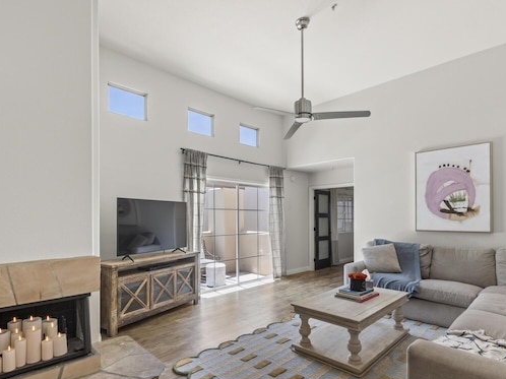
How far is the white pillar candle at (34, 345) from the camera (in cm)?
217.8
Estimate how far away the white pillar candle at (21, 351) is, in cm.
211.1
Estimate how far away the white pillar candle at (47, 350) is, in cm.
221.7
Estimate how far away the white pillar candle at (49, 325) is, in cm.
228.7
